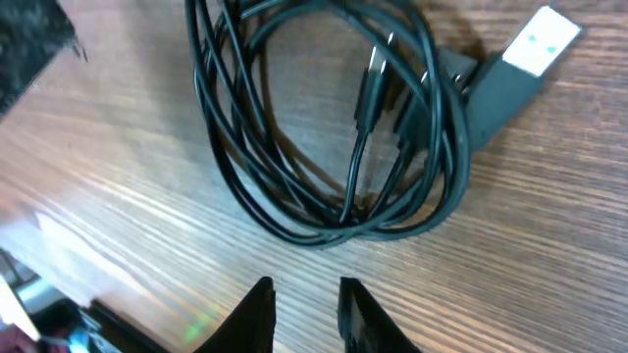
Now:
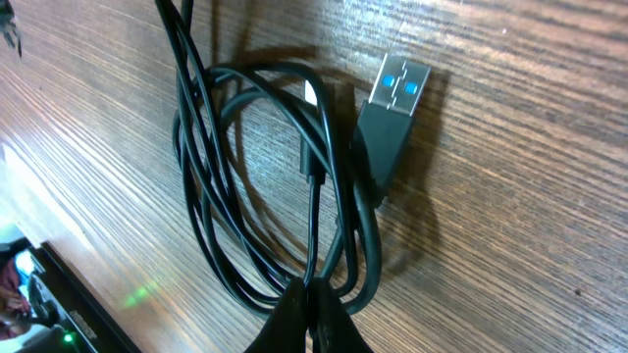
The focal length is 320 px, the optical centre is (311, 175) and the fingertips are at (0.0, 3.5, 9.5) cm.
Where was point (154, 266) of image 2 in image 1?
[214, 288]
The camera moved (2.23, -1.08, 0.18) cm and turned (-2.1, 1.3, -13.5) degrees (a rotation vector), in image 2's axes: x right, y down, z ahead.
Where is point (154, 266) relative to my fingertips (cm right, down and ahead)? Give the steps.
Match in image 1: (214, 288)
Lens distortion: small
Corrected for the turn = (214, 288) rotated by (2.1, -1.3, 13.5) degrees = (185, 250)
Parallax in x = 185 - 154 = 31 px
Pixels from centre = 185 - 311 = -126 px
Depth = (focal length * move right - pixels from centre * move ahead) / parallax = (320 * 2.23 - (-126) * 0.18) / 31 = (713.6 - (-22.68)) / 31 = 736.28 / 31 = 23.8 cm
Right of the camera = (x - centre x) * depth / focal length = (154 - 311) * 23.8 / 320 = -11.7 cm
Down from the camera = (y - centre y) * depth / focal length = (266 - 175) * 23.8 / 320 = 6.8 cm
From the fingertips = (right, down, depth) - fingertips = (-11.7, 6.8, 23.8) - (0.0, 3.5, 9.5) = (-11.7, 3.3, 14.3) cm
Between the fingers? no
